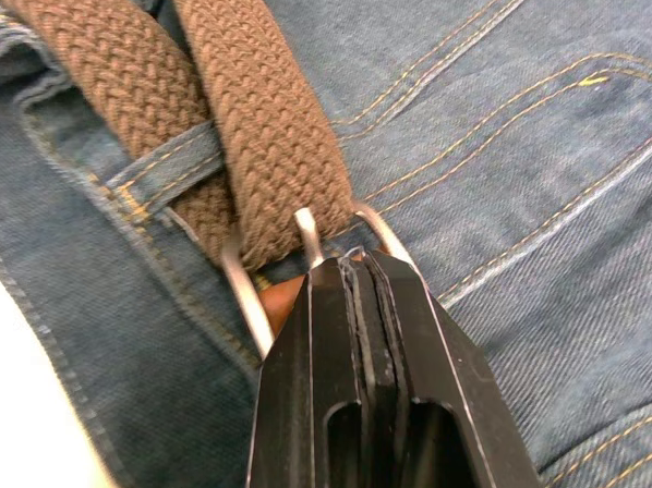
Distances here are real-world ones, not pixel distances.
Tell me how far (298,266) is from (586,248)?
7.7cm

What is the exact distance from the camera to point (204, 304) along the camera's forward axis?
0.106m

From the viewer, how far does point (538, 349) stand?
9.9 centimetres

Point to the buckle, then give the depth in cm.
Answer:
(305, 255), 10.7 cm

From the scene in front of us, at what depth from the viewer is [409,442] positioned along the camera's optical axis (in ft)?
0.199

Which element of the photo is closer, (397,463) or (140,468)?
(397,463)

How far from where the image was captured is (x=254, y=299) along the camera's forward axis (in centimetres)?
9.5

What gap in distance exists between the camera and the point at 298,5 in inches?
6.40

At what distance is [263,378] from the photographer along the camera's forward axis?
6.3 cm

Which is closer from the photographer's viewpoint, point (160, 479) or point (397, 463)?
point (397, 463)

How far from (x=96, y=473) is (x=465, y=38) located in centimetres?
17.4

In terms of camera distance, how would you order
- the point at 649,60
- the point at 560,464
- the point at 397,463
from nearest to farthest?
the point at 397,463 → the point at 560,464 → the point at 649,60

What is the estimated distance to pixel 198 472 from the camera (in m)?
0.093

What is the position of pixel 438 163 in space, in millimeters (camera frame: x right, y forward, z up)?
(34, 128, 24)

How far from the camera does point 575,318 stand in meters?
0.103

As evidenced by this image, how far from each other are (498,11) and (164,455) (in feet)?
0.602

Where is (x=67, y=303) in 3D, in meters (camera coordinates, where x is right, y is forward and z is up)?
(-0.068, 0.111, -0.016)

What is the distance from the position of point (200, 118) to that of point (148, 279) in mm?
44
